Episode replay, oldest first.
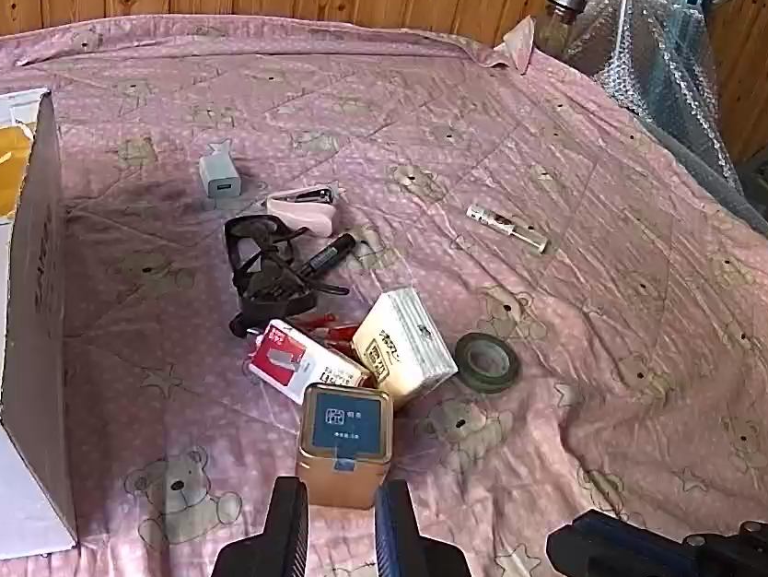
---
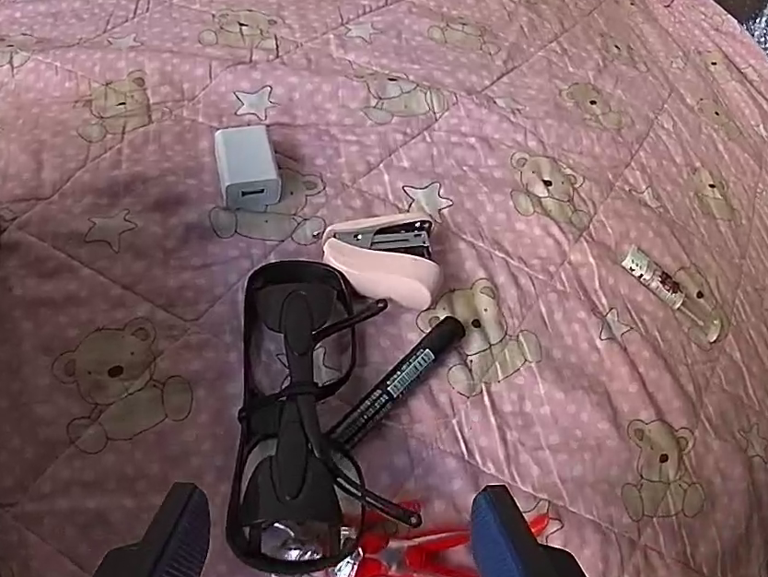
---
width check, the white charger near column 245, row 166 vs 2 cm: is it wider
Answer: Yes
